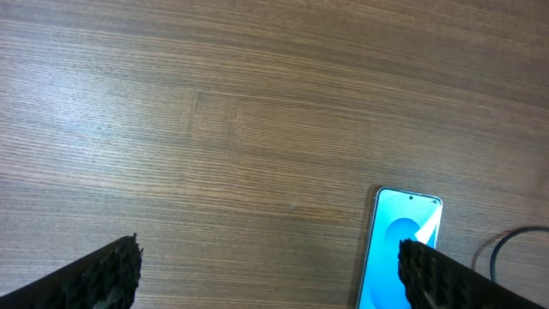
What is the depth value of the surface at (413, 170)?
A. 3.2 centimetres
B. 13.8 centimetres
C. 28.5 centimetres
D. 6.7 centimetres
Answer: C.
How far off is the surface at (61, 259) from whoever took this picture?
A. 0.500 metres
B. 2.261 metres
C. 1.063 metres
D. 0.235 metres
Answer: D.
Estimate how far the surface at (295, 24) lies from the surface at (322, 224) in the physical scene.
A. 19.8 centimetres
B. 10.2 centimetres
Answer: A.
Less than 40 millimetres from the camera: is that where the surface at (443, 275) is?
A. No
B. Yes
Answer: A.
